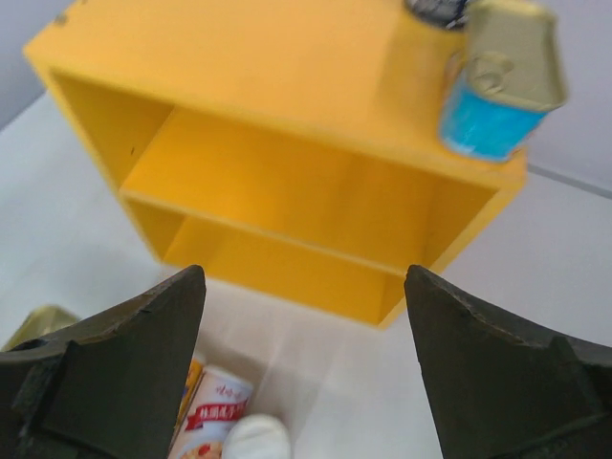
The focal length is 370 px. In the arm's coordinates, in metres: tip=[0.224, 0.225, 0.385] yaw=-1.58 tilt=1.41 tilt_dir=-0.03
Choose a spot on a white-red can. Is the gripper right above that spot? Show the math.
White-red can: at (222, 397)
Where the gripper would land: (280, 387)
Error right in the image ≈ -0.065 m
Error up in the image ≈ -0.018 m
Image right, in the arm's axes = (cos(yaw), sin(yaw)) = (cos(-1.58), sin(-1.58)) = (-0.009, -1.000)
Image up, in the arm's axes = (-sin(yaw), cos(yaw)) = (1.000, -0.009)
Move = error right × image right + error up × image up = -0.065 × (-0.009, -1.000) + (-0.018) × (1.000, -0.009) = (-0.017, 0.065) m
Target = tip + move = (0.224, 0.225) + (-0.017, 0.065) = (0.207, 0.290) m
Distance to move = √((-0.017)² + 0.065²) = 0.067 m
Lined up (within 0.02 m)? 0.067 ≥ 0.02, so no
